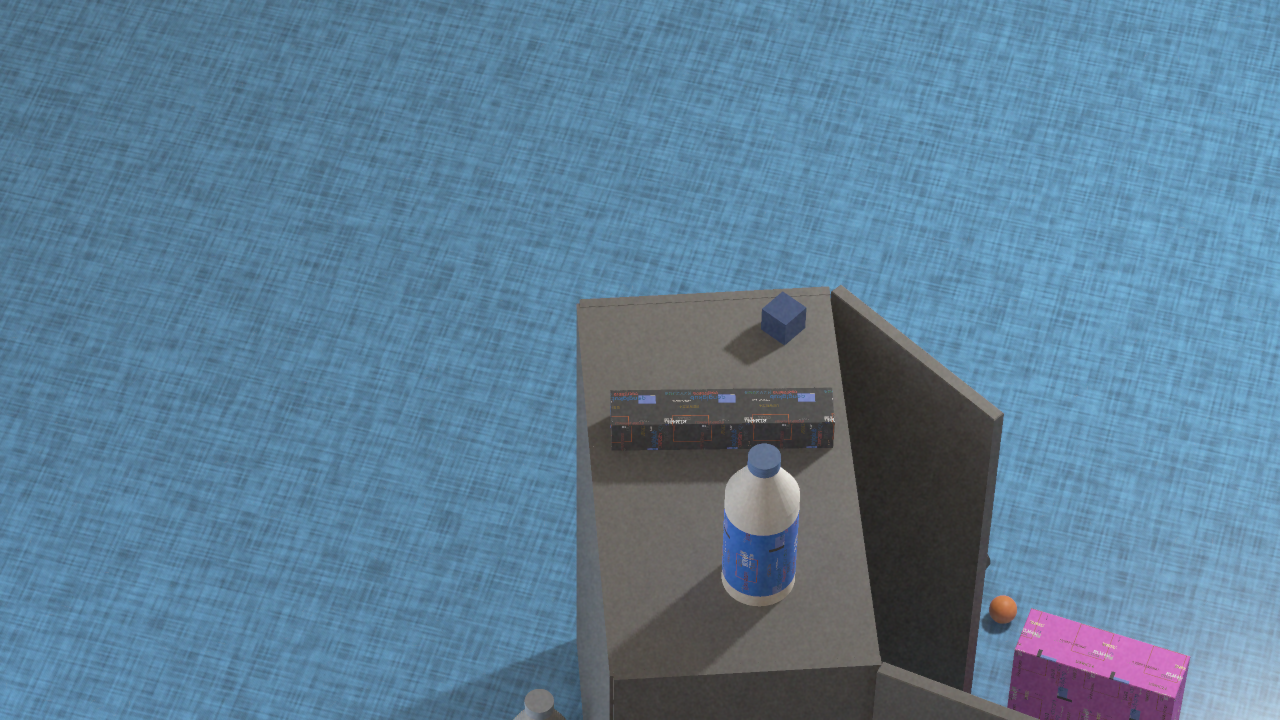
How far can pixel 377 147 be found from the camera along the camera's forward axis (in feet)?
17.139

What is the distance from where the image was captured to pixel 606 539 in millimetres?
4143

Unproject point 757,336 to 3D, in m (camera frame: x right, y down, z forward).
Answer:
(0.115, -0.023, 4.305)

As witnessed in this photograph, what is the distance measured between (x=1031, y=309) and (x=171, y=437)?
39.34 inches

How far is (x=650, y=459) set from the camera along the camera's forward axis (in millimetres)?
4205

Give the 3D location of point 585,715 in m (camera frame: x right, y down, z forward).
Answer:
(-0.057, 0.375, 4.630)

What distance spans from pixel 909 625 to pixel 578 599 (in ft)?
1.157

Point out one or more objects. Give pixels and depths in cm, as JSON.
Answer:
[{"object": "cube", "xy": [783, 318], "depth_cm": 428.0}, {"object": "box", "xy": [721, 418], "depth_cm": 418.8}]

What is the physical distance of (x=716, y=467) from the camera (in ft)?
13.779

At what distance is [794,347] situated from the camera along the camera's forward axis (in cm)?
429.7

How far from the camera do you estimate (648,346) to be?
429.6 cm

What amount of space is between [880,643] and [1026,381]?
47.3 centimetres

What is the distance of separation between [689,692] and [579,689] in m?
0.670

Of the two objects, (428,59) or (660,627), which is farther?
(428,59)

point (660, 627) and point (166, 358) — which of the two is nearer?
point (660, 627)

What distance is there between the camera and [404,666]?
473.8 cm

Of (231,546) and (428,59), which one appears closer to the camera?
(231,546)

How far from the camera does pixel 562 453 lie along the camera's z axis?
16.171ft
